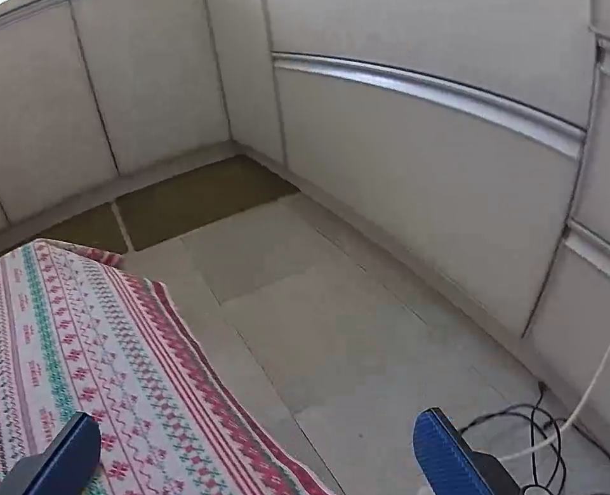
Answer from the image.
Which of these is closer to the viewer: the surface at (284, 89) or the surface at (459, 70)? The surface at (459, 70).
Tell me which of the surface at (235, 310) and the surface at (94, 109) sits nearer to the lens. The surface at (235, 310).
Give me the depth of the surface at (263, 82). 95.4 centimeters.
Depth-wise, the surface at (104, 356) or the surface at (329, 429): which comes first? The surface at (104, 356).
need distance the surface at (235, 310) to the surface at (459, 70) 56.9 centimeters.
